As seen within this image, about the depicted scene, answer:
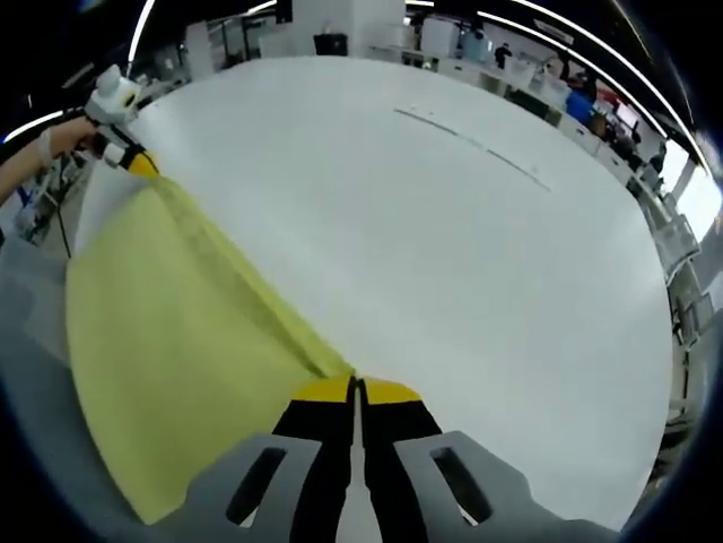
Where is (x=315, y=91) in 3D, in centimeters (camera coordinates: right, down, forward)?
(-9.3, -40.3, 41.7)

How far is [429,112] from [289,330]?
430 millimetres

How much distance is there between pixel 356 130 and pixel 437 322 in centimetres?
27.3

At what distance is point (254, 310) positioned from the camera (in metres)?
0.146

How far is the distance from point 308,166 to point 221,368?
20.8 centimetres

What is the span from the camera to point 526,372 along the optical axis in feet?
0.410

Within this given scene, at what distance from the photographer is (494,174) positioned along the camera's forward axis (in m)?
0.249

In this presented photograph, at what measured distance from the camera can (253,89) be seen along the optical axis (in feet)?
1.555

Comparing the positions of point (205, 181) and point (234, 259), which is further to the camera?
point (205, 181)

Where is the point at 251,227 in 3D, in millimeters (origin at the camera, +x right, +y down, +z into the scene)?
(-89, -37, 185)

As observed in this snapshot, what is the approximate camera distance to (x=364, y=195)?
0.210 metres

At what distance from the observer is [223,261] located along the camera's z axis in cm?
16.5

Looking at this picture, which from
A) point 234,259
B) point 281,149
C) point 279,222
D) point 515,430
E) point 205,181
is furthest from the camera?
point 281,149

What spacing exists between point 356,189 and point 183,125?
20.04 inches

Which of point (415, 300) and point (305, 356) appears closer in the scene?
point (305, 356)

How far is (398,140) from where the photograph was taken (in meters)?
0.276

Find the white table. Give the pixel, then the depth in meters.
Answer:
(429,238), 0.184 meters

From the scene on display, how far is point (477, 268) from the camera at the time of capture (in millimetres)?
170
